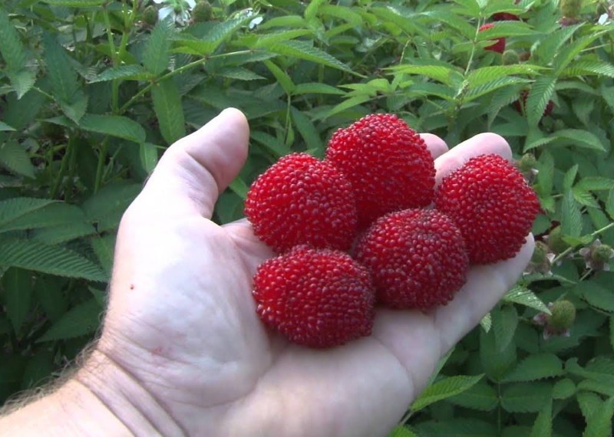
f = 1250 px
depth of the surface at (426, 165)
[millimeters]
403 millimeters.
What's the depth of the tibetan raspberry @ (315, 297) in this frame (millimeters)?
370 millimeters.
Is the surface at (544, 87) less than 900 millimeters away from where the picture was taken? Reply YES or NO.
YES.
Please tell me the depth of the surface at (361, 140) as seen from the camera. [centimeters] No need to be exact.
40 centimeters.
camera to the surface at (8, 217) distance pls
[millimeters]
393 millimeters.
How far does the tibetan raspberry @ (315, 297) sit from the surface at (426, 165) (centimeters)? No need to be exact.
6 centimeters.
